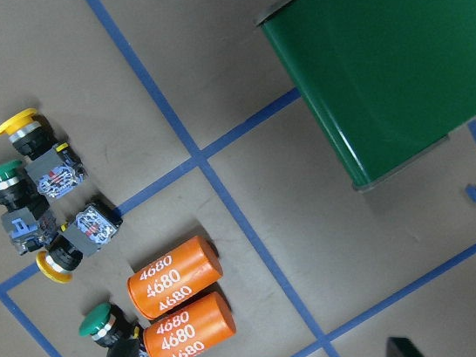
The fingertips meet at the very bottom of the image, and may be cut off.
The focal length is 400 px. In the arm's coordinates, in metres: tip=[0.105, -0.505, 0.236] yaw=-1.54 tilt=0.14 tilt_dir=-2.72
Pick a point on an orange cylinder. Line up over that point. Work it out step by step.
Orange cylinder: pixel (191, 266)
Spot straight below the gripper: (232, 199)
Offset right in the image ~ -0.041 m
Offset up in the image ~ -0.050 m
Image right, in the arm's axes = (cos(yaw), sin(yaw)) = (cos(-1.54), sin(-1.54)) = (0.031, -1.000)
Image up, in the arm's axes = (-sin(yaw), cos(yaw)) = (1.000, 0.031)
Move = offset right * image right + offset up * image up = -0.041 * (0.031, -1.000) + (-0.050) * (1.000, 0.031) = (-0.051, 0.039) m
Goal = tip + move = (0.105, -0.505) + (-0.051, 0.039) = (0.054, -0.466) m
Length of the move = sqrt((-0.051)**2 + 0.039**2) = 0.064 m
Lined up before moving (within 0.02 m)? 0.064 >= 0.02, so no
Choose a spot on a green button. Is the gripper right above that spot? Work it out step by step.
Green button: pixel (96, 320)
Spot straight below the gripper: (232, 199)
Offset right in the image ~ -0.133 m
Offset up in the image ~ -0.107 m
Image right, in the arm's axes = (cos(yaw), sin(yaw)) = (cos(-1.54), sin(-1.54)) = (0.031, -1.000)
Image up, in the arm's axes = (-sin(yaw), cos(yaw)) = (1.000, 0.031)
Move = offset right * image right + offset up * image up = -0.133 * (0.031, -1.000) + (-0.107) * (1.000, 0.031) = (-0.111, 0.130) m
Goal = tip + move = (0.105, -0.505) + (-0.111, 0.130) = (-0.006, -0.375) m
Length of the move = sqrt((-0.111)**2 + 0.130**2) = 0.171 m
Lined up (within 0.02 m)? 0.171 >= 0.02, so no
